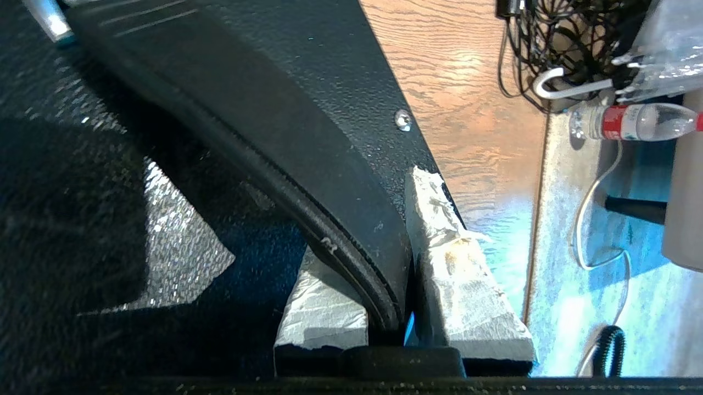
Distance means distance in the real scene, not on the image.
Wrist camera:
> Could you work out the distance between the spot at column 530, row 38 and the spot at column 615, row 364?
~39.7 in.
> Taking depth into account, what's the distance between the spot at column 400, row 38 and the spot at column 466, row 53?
~5.5 in.
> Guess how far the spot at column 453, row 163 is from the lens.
~23.3 in.
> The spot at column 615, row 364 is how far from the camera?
~42.0 in.
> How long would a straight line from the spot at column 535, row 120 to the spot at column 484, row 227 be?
~9.7 in.
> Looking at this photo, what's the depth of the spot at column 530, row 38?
~26.1 in.
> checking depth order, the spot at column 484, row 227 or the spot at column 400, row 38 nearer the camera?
The spot at column 400, row 38.
